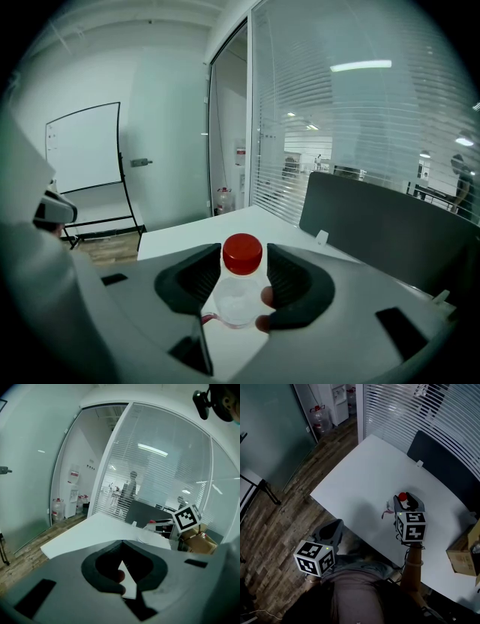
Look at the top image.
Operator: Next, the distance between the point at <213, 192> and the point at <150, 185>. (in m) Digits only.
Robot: 0.90
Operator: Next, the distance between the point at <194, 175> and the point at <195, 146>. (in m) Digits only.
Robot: 0.36
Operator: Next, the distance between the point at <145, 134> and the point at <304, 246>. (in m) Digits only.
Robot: 1.54
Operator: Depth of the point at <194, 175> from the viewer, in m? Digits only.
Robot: 1.36
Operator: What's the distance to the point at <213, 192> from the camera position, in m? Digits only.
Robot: 1.74
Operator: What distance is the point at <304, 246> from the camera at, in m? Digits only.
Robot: 0.34
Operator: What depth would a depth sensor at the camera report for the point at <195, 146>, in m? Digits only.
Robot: 1.29
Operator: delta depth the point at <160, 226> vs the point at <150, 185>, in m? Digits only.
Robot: 0.16
